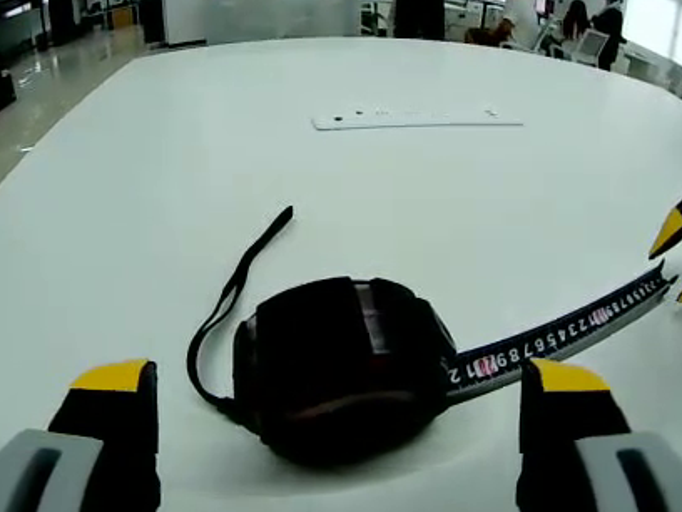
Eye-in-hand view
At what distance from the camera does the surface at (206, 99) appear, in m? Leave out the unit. 0.466
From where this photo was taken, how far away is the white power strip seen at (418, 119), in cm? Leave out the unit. 41.9
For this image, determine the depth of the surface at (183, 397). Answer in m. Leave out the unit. 0.167
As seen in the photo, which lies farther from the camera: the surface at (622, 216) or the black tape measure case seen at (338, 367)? surface at (622, 216)
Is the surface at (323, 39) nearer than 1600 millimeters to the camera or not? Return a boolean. True
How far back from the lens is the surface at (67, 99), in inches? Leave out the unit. 95.4
